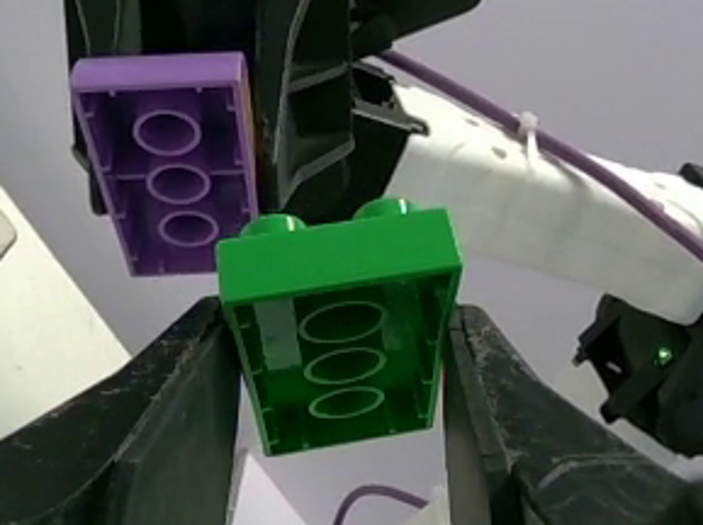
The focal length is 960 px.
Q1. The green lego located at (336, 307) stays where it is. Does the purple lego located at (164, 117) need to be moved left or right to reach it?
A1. right

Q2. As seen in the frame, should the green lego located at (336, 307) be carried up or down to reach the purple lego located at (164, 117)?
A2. up

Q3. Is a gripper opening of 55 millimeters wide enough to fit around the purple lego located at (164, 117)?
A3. yep

